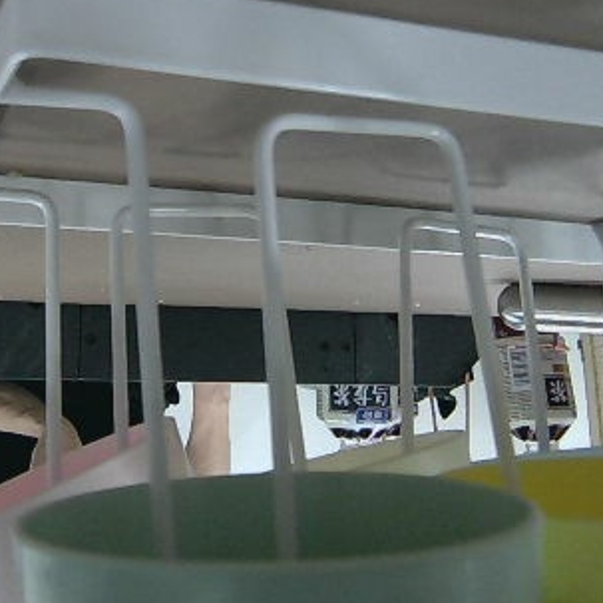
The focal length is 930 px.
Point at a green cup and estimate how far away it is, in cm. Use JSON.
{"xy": [277, 564], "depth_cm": 10.3}
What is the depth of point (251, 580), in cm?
10.2
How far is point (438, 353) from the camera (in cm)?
63.0
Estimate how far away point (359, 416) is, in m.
0.705
